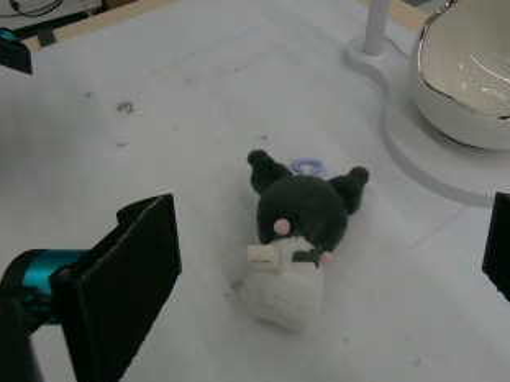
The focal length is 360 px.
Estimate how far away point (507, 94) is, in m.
0.310
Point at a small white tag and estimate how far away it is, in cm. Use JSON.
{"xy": [263, 254], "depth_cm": 19.5}
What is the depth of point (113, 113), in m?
0.363
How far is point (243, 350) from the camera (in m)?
0.223
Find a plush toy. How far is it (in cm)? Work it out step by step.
Pixel: (307, 205)
Endpoints: (282, 325), (307, 175)
Size in the image = √((307 - 282)² + (325 - 175)²) = 152 px
Real size ≈ 9.6 cm
Distance = focal length × real size / size in the image = 360 × 9.6 / 152 = 22.7 cm
